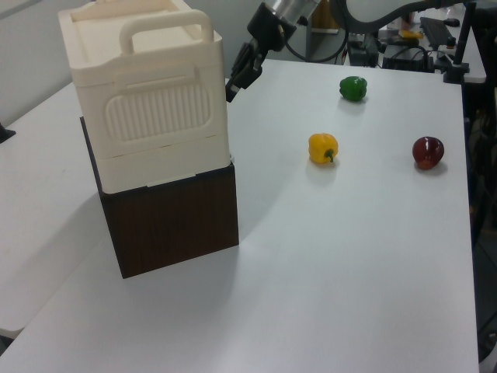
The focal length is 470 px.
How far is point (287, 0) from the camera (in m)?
0.773
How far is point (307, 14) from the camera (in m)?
0.796
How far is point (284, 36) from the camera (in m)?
0.816
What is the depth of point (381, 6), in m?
0.685
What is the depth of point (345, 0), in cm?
68.9
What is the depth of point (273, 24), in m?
0.799
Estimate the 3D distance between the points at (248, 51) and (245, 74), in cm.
4.5
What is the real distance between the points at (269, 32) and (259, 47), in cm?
3.1
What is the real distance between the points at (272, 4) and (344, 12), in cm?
13.9
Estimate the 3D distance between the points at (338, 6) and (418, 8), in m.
0.118
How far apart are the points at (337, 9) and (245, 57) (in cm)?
19.8
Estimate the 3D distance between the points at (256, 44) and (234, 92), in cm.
9.8
